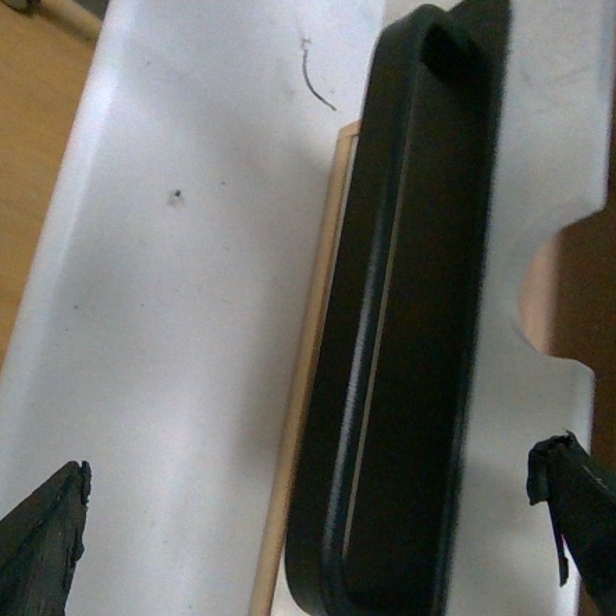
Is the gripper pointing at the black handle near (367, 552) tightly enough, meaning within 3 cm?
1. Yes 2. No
2. No
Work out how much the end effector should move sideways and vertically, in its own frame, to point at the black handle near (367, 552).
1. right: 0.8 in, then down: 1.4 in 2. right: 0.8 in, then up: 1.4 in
1. right: 0.8 in, then down: 1.4 in
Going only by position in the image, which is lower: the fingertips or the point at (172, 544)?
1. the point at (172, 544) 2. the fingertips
1. the point at (172, 544)
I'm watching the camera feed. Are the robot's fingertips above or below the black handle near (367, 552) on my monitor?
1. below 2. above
2. above
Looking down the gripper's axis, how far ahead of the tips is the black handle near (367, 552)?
0.4 in
